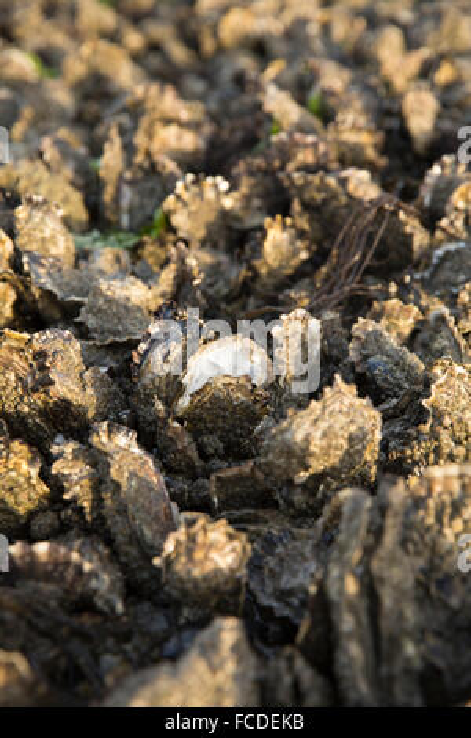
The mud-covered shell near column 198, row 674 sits 38.4cm from the camera.
